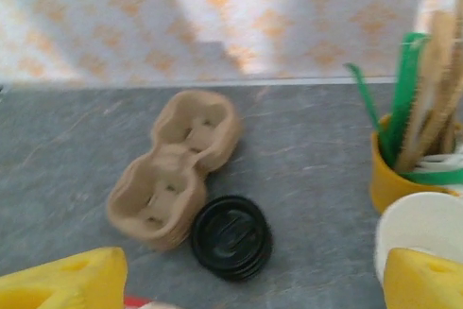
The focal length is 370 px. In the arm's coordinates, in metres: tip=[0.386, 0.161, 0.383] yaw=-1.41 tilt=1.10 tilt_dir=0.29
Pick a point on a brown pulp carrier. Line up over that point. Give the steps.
Brown pulp carrier: at (171, 173)
Where the gripper would land: below the picture
Gap right in the picture ≈ -0.181 m
Gap up in the picture ≈ 0.205 m
Picture right, in the arm's axes = (cos(yaw), sin(yaw)) = (cos(-1.41), sin(-1.41)) = (0.160, -0.987)
Picture up, in the arm's axes = (-sin(yaw), cos(yaw)) = (0.987, 0.160)
Move = gap right · picture right + gap up · picture up = -0.181 · (0.160, -0.987) + 0.205 · (0.987, 0.160) = (0.173, 0.211) m
Target = tip + move = (0.386, 0.161) + (0.173, 0.211) = (0.559, 0.372) m
Length of the move = √(0.173² + 0.211²) = 0.273 m
Lined up before moving (within 0.02 m)? 0.273 ≥ 0.02, so no
